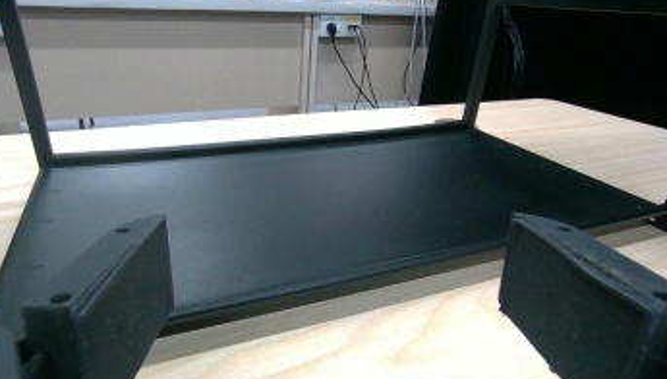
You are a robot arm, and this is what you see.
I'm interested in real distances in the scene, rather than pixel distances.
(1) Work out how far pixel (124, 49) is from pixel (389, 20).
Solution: About 0.91 metres.
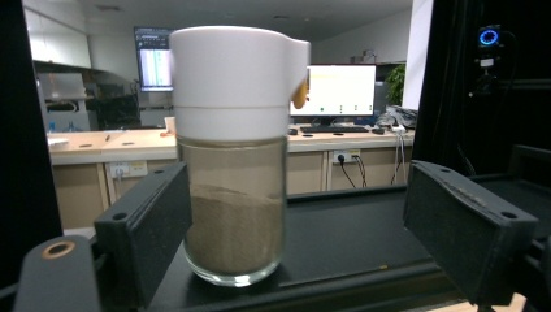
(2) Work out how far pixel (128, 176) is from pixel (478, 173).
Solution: About 1.55 metres.
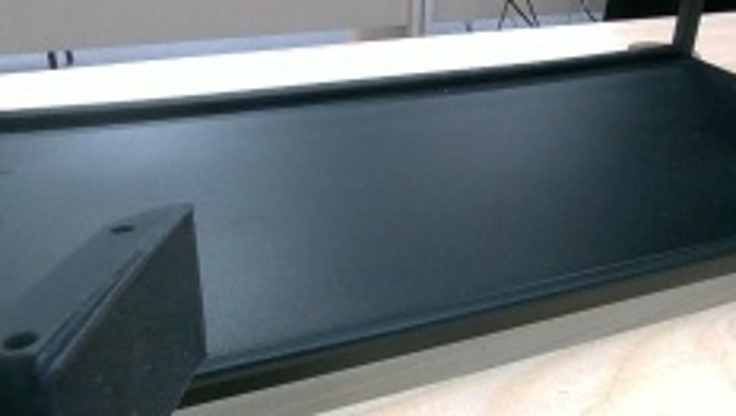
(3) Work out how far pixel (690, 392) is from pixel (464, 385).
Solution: About 0.06 metres.
